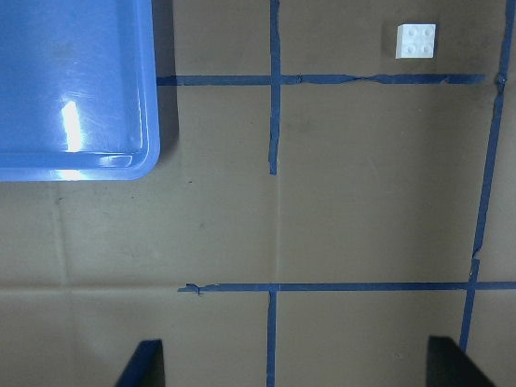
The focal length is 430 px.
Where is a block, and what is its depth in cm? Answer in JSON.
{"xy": [414, 36], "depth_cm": 42.3}
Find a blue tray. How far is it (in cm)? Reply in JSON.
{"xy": [59, 93], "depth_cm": 45.2}
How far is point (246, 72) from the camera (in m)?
0.449
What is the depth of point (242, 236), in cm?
49.8
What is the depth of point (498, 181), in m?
0.483
